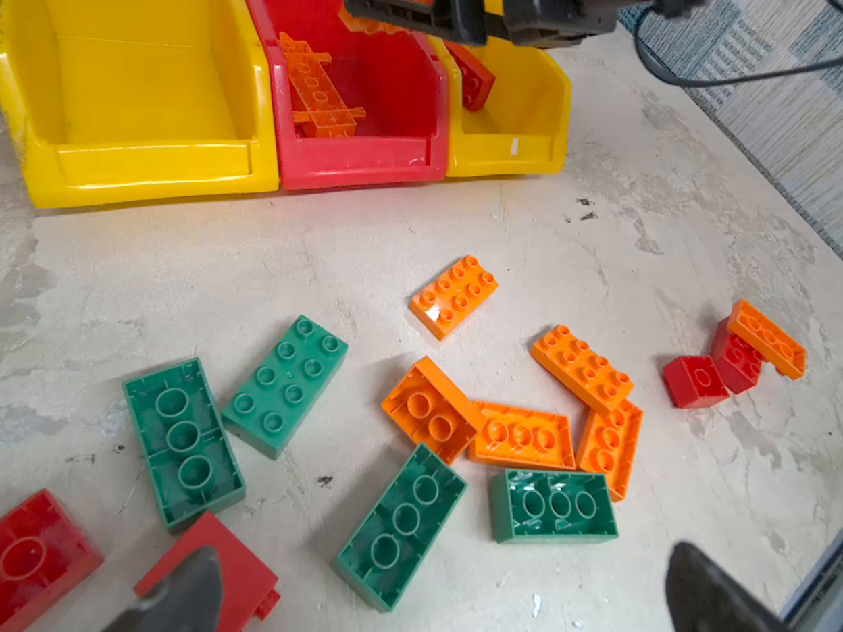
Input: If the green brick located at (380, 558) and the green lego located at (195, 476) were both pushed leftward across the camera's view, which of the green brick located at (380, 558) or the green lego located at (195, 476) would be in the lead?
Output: the green lego
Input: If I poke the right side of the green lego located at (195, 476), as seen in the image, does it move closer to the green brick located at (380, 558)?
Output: no
